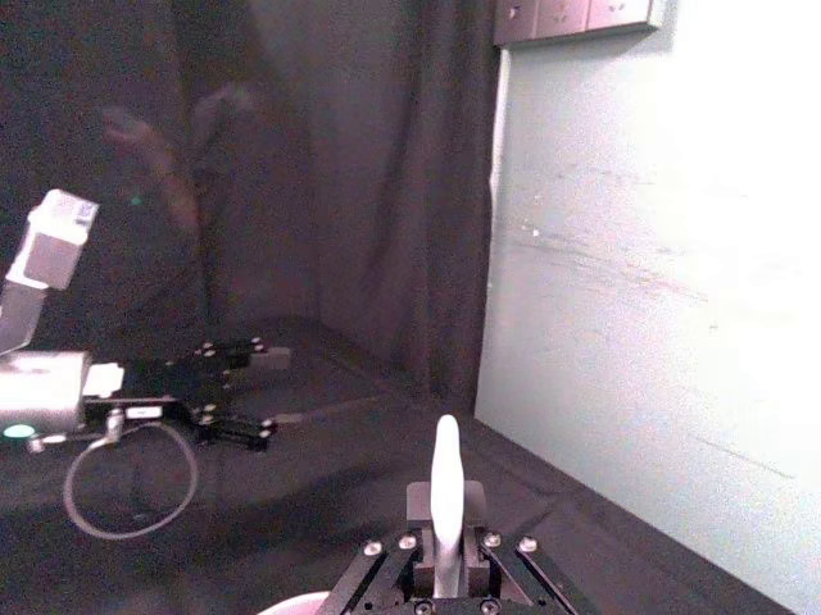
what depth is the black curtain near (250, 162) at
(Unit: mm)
about 790 millimetres
